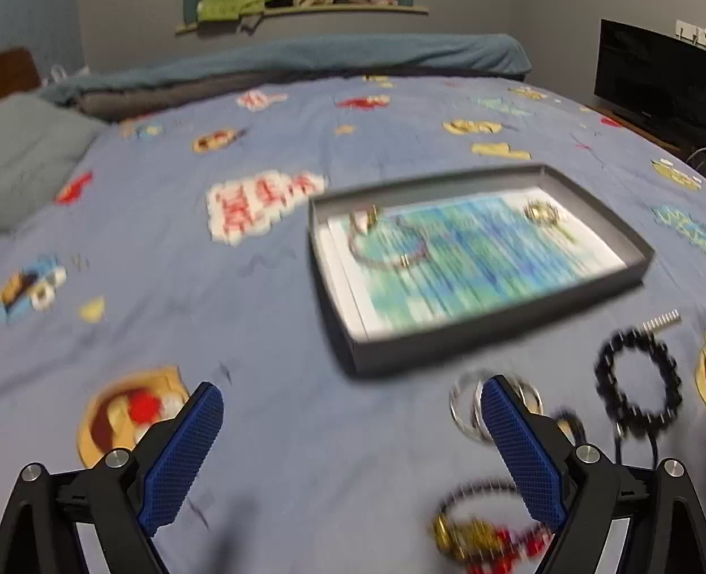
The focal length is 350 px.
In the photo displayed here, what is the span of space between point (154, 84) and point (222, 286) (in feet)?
3.251

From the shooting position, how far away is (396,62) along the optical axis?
99.6cm

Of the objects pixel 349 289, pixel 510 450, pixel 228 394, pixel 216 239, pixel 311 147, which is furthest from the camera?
pixel 311 147

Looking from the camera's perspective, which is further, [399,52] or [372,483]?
[399,52]

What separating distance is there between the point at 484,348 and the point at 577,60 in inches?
81.52

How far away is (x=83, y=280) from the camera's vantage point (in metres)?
0.294

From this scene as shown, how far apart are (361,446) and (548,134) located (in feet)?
2.208

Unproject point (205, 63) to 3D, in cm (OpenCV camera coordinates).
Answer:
(-47.5, -72.1, 88.2)

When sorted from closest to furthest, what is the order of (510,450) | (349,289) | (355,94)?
1. (510,450)
2. (349,289)
3. (355,94)

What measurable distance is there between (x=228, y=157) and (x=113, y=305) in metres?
0.333

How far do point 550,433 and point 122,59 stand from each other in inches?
98.36

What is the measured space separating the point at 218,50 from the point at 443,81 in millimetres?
1530

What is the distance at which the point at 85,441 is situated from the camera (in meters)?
0.169

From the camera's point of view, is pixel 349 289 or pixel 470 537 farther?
pixel 349 289

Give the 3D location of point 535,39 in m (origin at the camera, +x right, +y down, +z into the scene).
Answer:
(1.195, -1.623, 1.628)

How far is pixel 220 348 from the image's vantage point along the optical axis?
0.774 ft

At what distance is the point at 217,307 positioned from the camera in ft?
0.882

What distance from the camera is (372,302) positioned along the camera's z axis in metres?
0.266

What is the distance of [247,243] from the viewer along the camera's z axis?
32.9 cm

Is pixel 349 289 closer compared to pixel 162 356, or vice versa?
pixel 162 356

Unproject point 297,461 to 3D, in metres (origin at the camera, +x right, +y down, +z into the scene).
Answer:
(-0.030, 0.094, 0.171)

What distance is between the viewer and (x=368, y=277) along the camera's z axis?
288 millimetres

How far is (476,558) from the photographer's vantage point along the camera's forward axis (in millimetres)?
129
